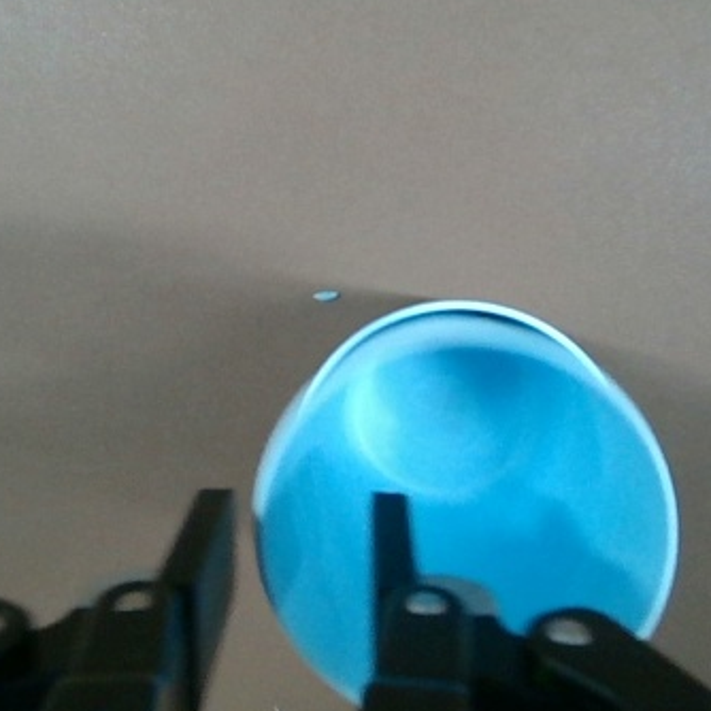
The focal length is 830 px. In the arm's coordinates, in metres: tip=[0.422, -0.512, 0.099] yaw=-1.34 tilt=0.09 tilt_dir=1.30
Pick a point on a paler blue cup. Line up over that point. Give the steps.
Paler blue cup: pixel (465, 407)
Going straight down, the gripper lands at: (312, 532)
Offset right in the image ≈ 0.039 m
Offset up in the image ≈ 0.011 m
Image right, in the arm's axes = (cos(yaw), sin(yaw)) = (cos(-1.34), sin(-1.34)) = (0.229, -0.973)
Image up, in the arm's axes = (-sin(yaw), cos(yaw)) = (0.973, 0.229)
Move = offset right * image right + offset up * image up = 0.039 * (0.229, -0.973) + 0.011 * (0.973, 0.229) = (0.020, -0.035) m
New position = tip + move = (0.422, -0.512) + (0.020, -0.035) = (0.442, -0.547) m
Distance to move = sqrt(0.020^2 + (-0.035)^2) = 0.040 m
Lined up to begin with (within 0.02 m)? 0.040 >= 0.02, so no
